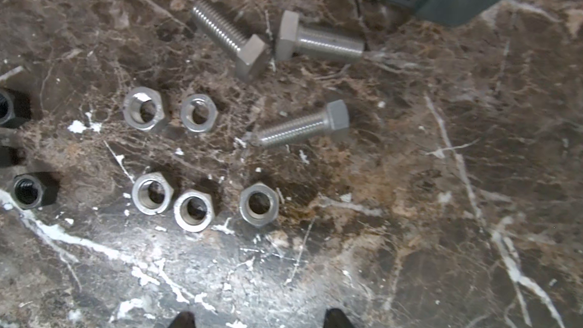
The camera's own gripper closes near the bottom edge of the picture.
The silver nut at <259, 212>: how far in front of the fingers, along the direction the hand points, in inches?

3.1 inches.

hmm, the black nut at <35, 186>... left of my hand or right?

Left.

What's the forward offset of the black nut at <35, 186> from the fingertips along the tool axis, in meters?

0.085 meters.

